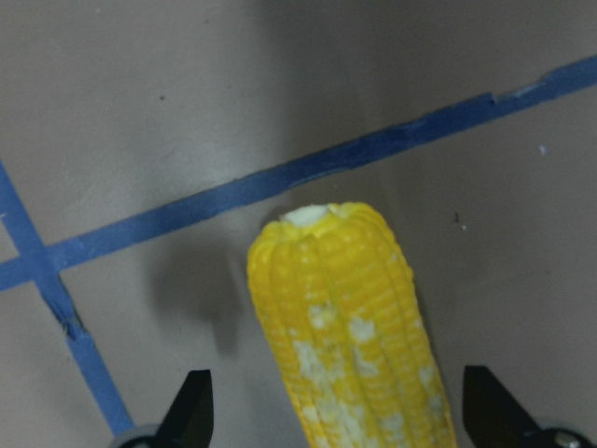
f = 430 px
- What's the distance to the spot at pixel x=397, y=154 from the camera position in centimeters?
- 15.7 centimeters
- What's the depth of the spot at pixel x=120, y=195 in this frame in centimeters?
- 15.4 centimeters
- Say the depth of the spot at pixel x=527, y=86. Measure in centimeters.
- 15.4 centimeters
